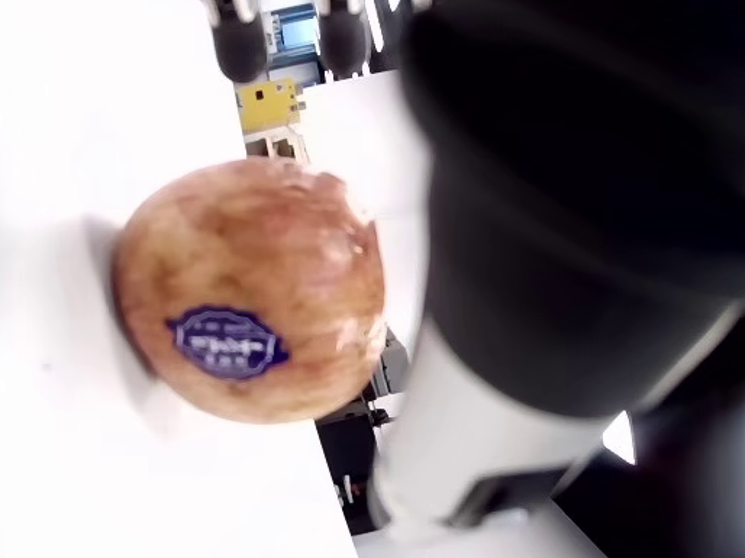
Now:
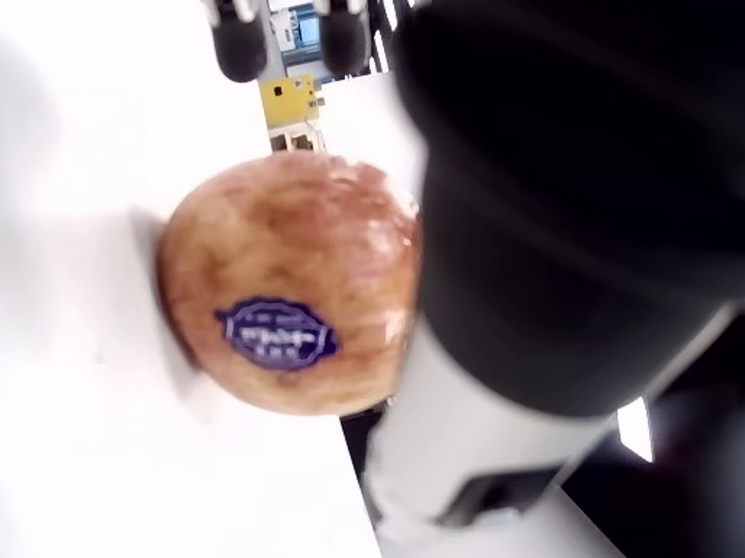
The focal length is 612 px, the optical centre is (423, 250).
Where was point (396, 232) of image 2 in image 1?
[347, 240]
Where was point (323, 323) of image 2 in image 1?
[272, 332]
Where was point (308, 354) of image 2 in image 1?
[257, 363]
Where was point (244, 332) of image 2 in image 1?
[193, 341]
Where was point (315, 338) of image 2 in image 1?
[263, 347]
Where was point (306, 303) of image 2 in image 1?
[254, 312]
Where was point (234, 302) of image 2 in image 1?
[183, 310]
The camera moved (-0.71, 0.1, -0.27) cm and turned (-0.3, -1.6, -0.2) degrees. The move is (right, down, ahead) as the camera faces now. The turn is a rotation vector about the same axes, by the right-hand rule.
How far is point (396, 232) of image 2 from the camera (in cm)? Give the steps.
Match in image 1: (347, 240)
Lens distortion: small
Corrected for the turn = (347, 240) rotated by (0.3, 1.6, 0.2) degrees = (364, 237)
Parallax in x = 364 − 396 = -32 px
Pixels from centre = 364 − 423 = -59 px
Depth = (focal length × move right − pixels from centre × move ahead) ÷ parallax = (612 × (-0.71) − (-59) × (-0.27)) ÷ (-32) = (-434.52 − 15.93) ÷ (-32) = -450.45 ÷ (-32) = 14.1 cm
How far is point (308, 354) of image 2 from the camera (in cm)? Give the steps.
Match in image 1: (257, 363)
Lens distortion: too large to triangulate
Depth by eye ≈ 13.5 cm
